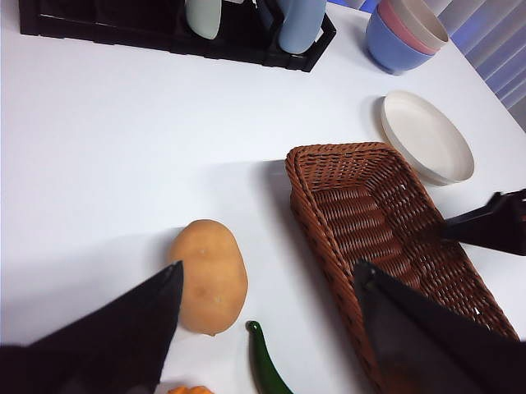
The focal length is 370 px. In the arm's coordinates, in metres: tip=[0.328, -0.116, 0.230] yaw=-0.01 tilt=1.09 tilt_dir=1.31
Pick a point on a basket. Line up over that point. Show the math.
Basket: pixel (360, 203)
Where the gripper would land: (149, 391)
Error right in the picture: about 0.218 m
Error up in the picture: about 0.231 m
Picture right, in the arm's axes = (cos(yaw), sin(yaw)) = (cos(-0.01), sin(-0.01)) = (1.000, -0.010)
Picture up, in the arm's axes = (-sin(yaw), cos(yaw)) = (0.010, 1.000)
Move = error right * picture right + error up * picture up = 0.218 * (1.000, -0.010) + 0.231 * (0.010, 1.000) = (0.220, 0.229) m
Goal = tip + move = (0.328, -0.116) + (0.220, 0.229) = (0.548, 0.113) m
Distance to move = sqrt(0.220^2 + 0.229^2) = 0.318 m
Lined up before the move (within 0.02 m)? 0.318 >= 0.02, so no
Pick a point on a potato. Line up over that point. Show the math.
Potato: pixel (216, 281)
Where the gripper would land: (149, 391)
Error right in the picture: about 0.022 m
Error up in the picture: about 0.062 m
Picture right, in the arm's axes = (cos(yaw), sin(yaw)) = (cos(-0.01), sin(-0.01)) = (1.000, -0.010)
Picture up, in the arm's axes = (-sin(yaw), cos(yaw)) = (0.010, 1.000)
Move = error right * picture right + error up * picture up = 0.022 * (1.000, -0.010) + 0.062 * (0.010, 1.000) = (0.023, 0.062) m
Goal = tip + move = (0.328, -0.116) + (0.023, 0.062) = (0.351, -0.054) m
Distance to move = sqrt(0.023^2 + 0.062^2) = 0.066 m
Lined up before the move (within 0.02 m)? 0.066 >= 0.02, so no
